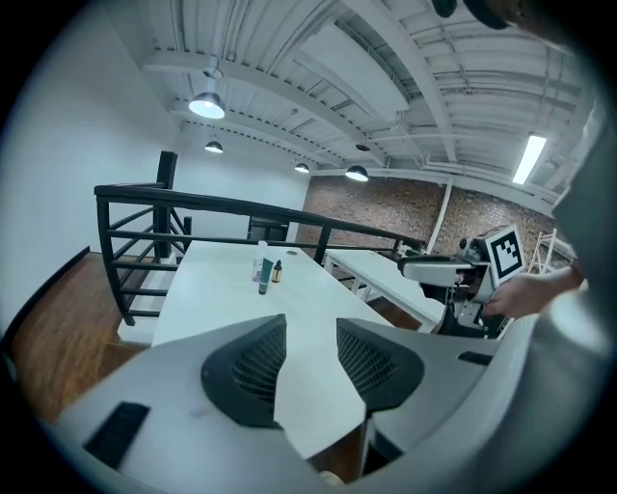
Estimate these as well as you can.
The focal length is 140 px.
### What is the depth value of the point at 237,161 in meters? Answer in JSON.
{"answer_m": 4.56}

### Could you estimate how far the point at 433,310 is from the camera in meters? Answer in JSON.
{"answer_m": 0.53}

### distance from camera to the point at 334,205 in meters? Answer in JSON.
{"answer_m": 5.47}

